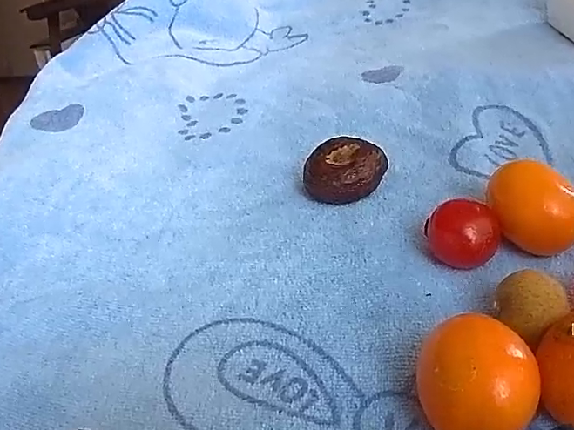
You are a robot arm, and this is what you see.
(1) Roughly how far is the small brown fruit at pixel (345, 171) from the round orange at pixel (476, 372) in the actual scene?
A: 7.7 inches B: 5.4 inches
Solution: B
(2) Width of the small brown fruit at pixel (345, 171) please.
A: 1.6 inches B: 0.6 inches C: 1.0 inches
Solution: A
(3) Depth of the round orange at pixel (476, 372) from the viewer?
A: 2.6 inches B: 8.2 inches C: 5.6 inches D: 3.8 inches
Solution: C
